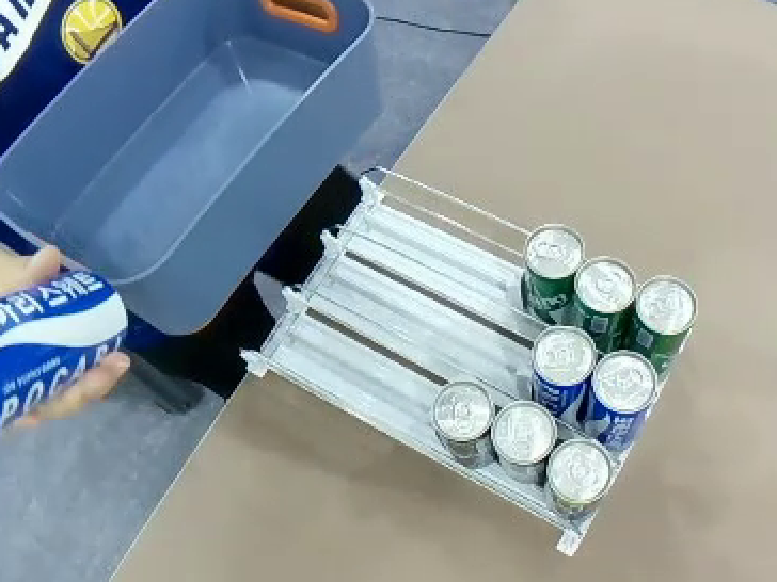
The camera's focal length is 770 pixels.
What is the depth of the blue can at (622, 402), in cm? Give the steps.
True size: about 4.7 cm
Edges: (591, 387), (645, 413)
Size in pixels = sqrt((645 - 591)^2 + (413 - 387)^2) = 60 px
Depth = focal length * true size / size in pixels = 770 * 4.7 / 60 = 60.3 cm
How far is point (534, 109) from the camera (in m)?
0.84
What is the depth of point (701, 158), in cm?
78.4
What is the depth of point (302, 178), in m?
0.57
